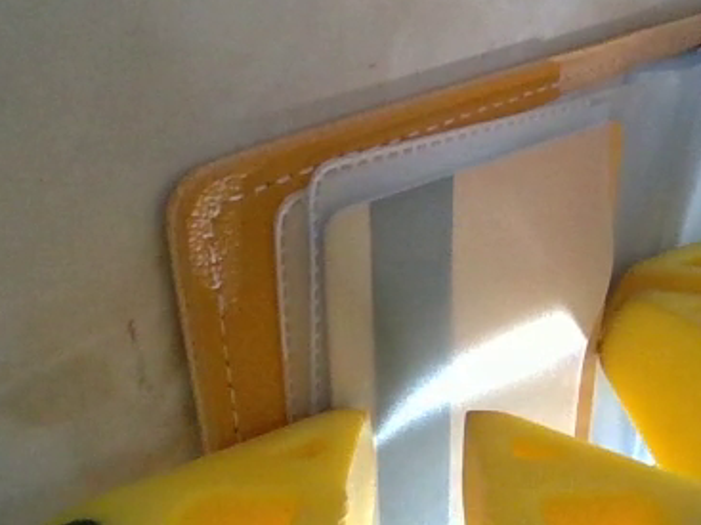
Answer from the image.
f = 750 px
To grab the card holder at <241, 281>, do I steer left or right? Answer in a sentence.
To line up with the card holder at <241, 281>, the gripper must shift left.
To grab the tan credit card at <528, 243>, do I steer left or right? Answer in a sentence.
To line up with the tan credit card at <528, 243>, the gripper must shift right.
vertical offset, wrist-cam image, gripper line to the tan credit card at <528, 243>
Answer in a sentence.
In the tool frame, the up-or-down offset from the tool line to the tan credit card at <528, 243> is 0.6 in up.
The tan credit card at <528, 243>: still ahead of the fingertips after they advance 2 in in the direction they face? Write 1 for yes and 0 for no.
0
